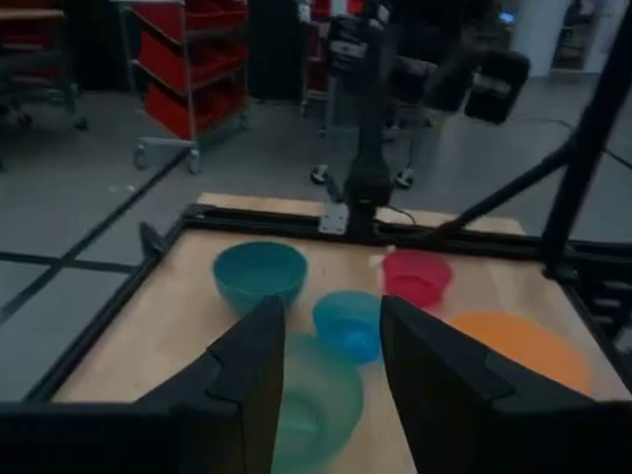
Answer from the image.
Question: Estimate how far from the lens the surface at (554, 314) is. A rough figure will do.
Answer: 0.7 m

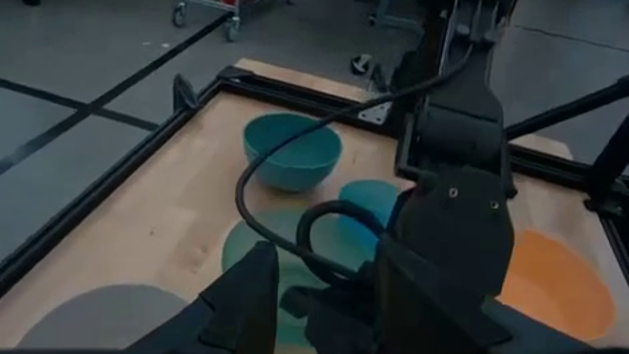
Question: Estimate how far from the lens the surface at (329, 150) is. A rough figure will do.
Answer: 0.7 m

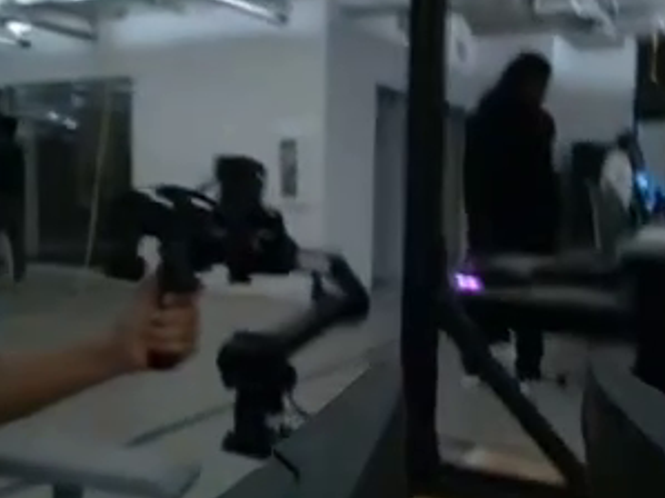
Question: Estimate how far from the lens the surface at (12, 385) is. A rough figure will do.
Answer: 0.8 m

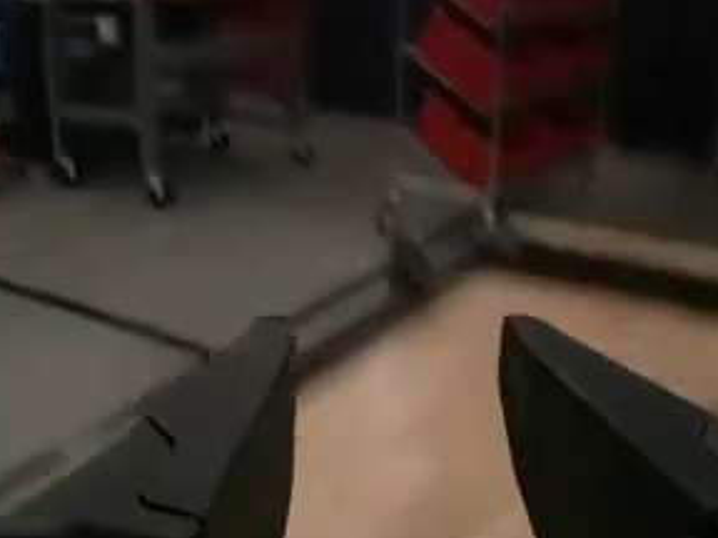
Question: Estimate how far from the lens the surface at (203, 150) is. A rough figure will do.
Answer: 4.4 m

